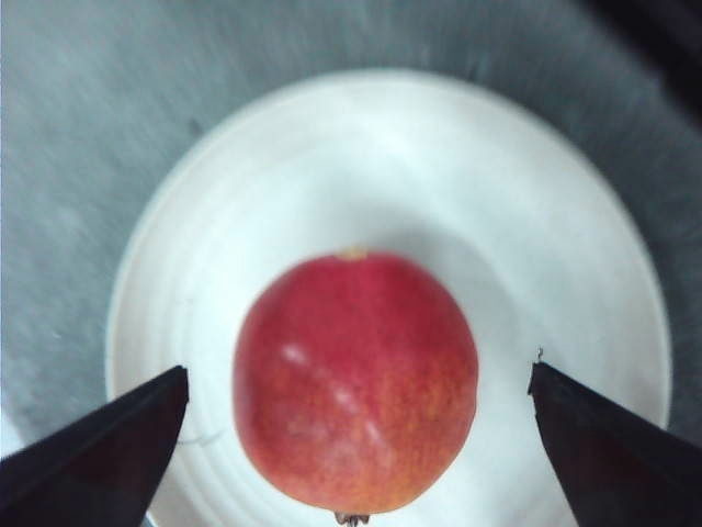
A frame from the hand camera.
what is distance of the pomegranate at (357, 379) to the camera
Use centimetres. 13.1 centimetres
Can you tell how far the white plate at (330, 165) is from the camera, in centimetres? 20.8 centimetres
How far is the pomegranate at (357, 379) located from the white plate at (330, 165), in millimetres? 107 millimetres
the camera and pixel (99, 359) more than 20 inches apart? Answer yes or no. no
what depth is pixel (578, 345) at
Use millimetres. 185 millimetres
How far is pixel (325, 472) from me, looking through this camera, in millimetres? 132 millimetres
